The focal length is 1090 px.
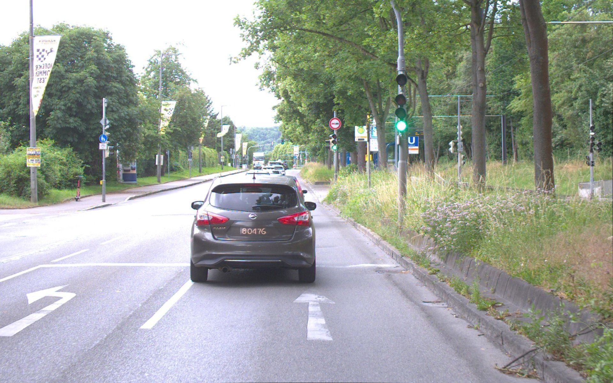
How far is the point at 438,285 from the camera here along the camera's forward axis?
1474cm

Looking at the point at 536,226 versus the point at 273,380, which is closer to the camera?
the point at 273,380

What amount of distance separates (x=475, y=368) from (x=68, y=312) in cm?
520

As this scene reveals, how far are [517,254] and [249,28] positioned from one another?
22908 mm

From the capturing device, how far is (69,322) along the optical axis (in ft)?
37.2

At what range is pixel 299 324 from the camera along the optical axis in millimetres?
11345

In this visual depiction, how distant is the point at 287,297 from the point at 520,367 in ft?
18.7

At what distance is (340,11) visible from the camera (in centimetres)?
3480

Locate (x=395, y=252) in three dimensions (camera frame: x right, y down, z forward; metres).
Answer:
(1.78, 1.27, 21.48)

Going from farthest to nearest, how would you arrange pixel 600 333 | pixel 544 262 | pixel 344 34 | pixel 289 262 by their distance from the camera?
pixel 344 34 → pixel 289 262 → pixel 544 262 → pixel 600 333

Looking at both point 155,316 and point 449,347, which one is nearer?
point 449,347

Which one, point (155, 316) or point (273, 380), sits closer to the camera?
point (273, 380)

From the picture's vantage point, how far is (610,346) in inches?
271

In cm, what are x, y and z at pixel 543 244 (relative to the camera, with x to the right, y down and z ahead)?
(261, 61, 1197)

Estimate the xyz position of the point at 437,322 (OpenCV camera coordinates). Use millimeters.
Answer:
(1407, 1416, 11556)

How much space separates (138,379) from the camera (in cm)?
831

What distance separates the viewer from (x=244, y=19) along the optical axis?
34.8m

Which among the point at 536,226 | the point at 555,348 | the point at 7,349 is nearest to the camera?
the point at 555,348

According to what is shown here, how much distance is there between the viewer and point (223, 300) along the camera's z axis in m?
13.7

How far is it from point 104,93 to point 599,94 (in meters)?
29.8

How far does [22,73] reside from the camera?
64751 millimetres

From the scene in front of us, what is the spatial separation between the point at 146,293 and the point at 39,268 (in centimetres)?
445

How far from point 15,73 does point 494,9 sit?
43.9m
